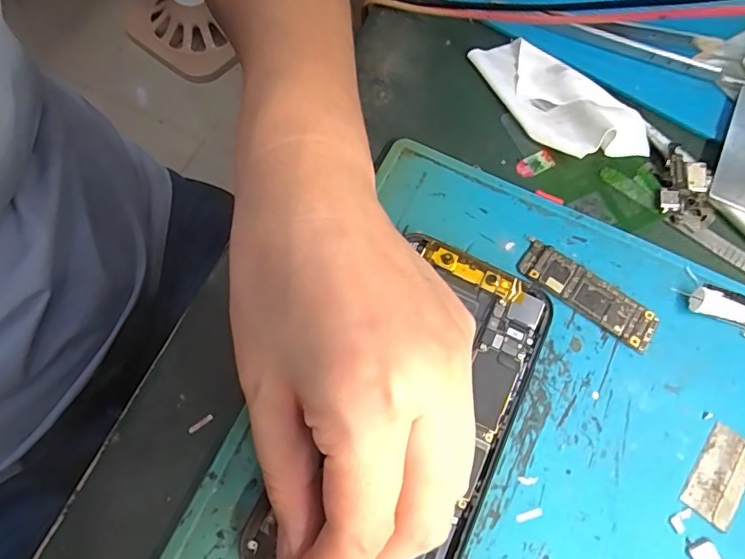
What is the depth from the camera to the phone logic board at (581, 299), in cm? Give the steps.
Edges: (525, 251), (652, 337)
Actual span across the view ~ 6.9 cm
Span in the image = sqrt((652 - 525)**2 + (337 - 251)**2) = 153 px
Focal length ~ 500 px
Depth = focal length * actual span / span in the image = 500 * 6.9 / 153 = 22.5 cm
